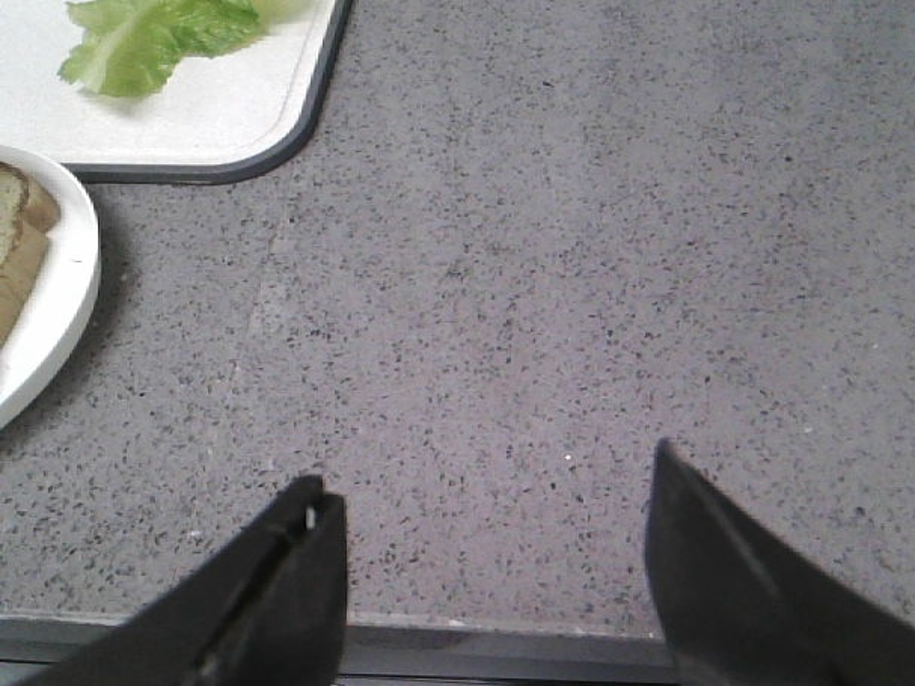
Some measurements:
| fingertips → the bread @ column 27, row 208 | 11.9 in |
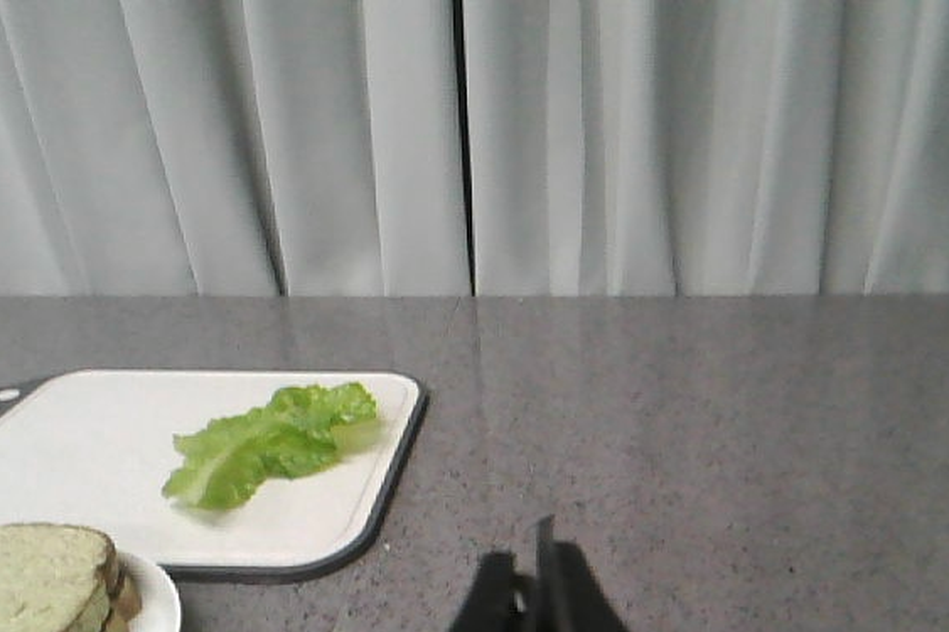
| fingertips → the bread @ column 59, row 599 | 13.8 in |
